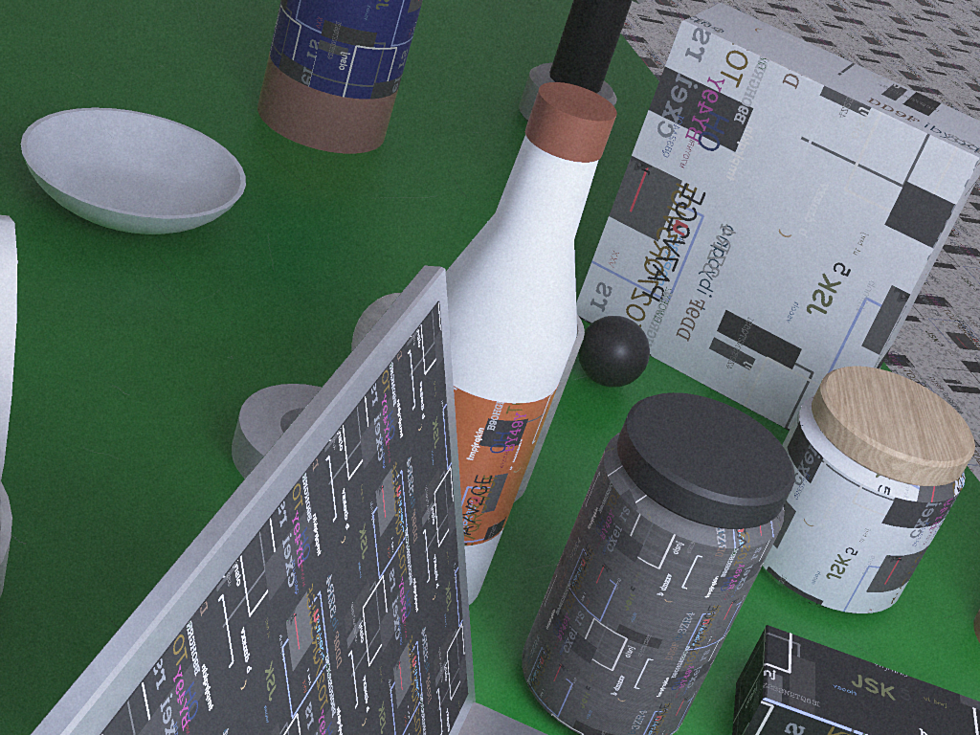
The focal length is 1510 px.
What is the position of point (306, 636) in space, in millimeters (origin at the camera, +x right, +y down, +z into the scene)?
(-52, 76, 425)

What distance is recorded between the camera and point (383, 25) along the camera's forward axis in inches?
37.30

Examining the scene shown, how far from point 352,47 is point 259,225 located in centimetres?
14.4

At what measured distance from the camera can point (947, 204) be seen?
77.2 centimetres

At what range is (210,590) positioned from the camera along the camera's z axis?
36.5 centimetres

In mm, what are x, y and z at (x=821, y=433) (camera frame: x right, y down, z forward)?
(155, 31, 707)

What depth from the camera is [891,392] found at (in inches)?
28.63

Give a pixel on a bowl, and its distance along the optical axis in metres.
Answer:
(132, 169), 0.885 metres

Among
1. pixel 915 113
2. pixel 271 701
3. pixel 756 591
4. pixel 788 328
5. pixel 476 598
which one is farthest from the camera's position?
pixel 788 328

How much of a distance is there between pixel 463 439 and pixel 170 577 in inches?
9.90

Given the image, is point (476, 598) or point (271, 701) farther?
point (476, 598)

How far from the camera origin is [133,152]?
2.922 feet

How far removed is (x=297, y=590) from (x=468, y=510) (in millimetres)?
208

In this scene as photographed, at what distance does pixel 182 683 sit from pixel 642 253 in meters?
0.553

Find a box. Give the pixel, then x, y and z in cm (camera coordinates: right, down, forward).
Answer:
(777, 212), at (15.6, -8.4, 81.8)

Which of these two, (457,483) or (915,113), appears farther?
(915,113)

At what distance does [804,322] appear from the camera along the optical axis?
83.4 cm

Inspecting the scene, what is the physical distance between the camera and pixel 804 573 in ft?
2.367

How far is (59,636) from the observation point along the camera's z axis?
58.0 cm
